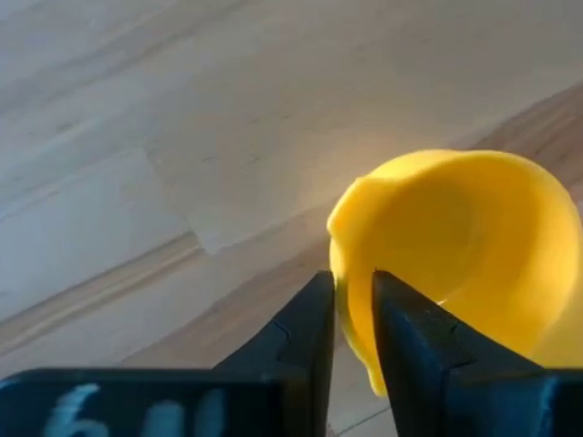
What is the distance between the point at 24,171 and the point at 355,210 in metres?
0.10

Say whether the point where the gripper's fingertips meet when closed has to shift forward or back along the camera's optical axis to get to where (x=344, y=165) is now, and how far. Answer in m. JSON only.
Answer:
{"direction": "forward", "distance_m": 0.026}

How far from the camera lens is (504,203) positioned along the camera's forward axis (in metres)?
0.12

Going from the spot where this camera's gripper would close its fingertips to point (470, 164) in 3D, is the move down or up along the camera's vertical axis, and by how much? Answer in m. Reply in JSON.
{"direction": "up", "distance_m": 0.035}

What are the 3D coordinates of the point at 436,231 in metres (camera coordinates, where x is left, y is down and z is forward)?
(-0.049, 0.004, 0.129)

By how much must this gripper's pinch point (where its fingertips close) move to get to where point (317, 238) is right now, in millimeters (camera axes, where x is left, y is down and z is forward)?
(9, -13, 33)

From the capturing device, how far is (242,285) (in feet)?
0.47

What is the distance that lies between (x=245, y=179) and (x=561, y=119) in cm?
11.7

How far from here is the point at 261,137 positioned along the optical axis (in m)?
0.13

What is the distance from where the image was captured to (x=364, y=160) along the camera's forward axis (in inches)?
5.30

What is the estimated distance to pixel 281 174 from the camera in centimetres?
13.3

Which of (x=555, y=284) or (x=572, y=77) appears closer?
(x=555, y=284)

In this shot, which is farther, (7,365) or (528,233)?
(7,365)

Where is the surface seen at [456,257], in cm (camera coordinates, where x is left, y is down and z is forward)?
(-5.7, 1.4, 13.2)

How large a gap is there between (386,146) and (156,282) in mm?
93

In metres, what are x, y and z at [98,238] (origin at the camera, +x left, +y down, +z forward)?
(0.063, 0.007, 0.134)

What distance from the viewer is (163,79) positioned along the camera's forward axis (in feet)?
0.40

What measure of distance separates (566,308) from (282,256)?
9.0cm

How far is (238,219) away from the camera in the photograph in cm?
13.6

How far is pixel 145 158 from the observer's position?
0.13 m

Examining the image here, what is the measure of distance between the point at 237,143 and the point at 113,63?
0.138 feet

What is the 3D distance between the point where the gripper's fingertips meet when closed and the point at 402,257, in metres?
0.03

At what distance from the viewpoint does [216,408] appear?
3.6 cm

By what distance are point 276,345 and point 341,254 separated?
4.1 cm
